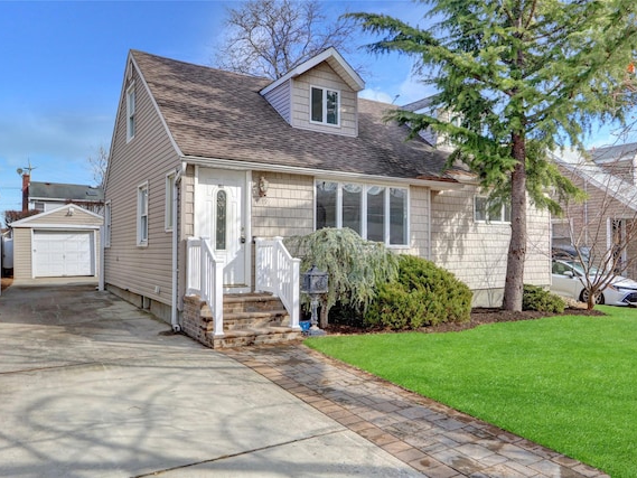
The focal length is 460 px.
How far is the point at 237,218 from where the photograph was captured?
881 cm

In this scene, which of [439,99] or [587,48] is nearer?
[587,48]

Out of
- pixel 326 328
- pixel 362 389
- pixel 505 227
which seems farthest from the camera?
pixel 505 227

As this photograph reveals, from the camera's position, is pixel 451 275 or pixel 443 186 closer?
pixel 451 275

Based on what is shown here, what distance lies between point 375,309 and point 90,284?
43.2ft

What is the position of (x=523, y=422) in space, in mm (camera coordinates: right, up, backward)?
(1779, -1594, -3921)

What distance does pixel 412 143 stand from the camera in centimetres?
1303

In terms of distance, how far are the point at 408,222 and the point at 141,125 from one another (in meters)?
6.81

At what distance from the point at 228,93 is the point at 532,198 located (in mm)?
8055

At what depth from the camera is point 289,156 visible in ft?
30.9

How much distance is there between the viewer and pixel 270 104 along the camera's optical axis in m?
11.6

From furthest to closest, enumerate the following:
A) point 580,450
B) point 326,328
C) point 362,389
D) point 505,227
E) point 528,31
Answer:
point 505,227 > point 528,31 > point 326,328 > point 362,389 > point 580,450

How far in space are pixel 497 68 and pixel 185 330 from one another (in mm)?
8069

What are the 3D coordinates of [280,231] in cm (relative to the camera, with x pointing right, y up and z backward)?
(-76, 16, -919)

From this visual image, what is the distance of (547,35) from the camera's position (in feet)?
33.7

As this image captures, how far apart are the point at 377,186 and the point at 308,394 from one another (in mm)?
6511

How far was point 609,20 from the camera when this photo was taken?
8.63m

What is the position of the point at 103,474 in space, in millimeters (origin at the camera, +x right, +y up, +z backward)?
(-1421, -1556, -3041)

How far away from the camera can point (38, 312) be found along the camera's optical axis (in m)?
10.1

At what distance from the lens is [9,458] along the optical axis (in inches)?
128

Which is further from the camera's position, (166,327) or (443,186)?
(443,186)

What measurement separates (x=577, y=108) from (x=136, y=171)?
33.4 feet

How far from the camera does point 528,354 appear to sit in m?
6.52
